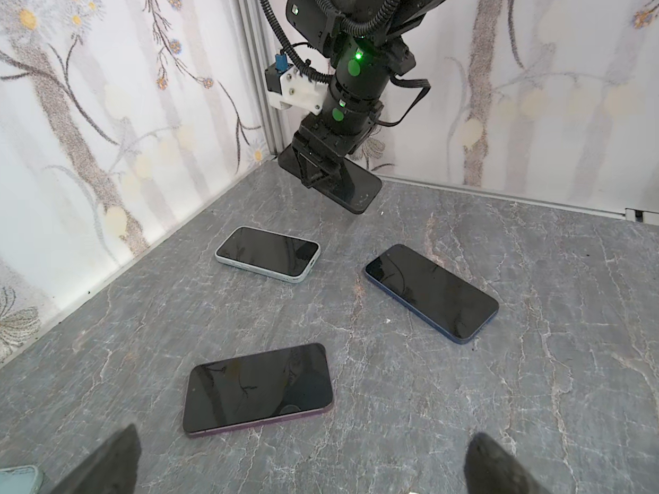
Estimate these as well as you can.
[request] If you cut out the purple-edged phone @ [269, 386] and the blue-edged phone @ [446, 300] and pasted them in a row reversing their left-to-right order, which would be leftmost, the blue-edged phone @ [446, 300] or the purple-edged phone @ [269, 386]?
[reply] the blue-edged phone
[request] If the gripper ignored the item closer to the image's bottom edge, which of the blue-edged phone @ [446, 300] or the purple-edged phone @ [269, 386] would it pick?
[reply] the blue-edged phone
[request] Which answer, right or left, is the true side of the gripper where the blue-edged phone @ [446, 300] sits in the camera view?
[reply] right
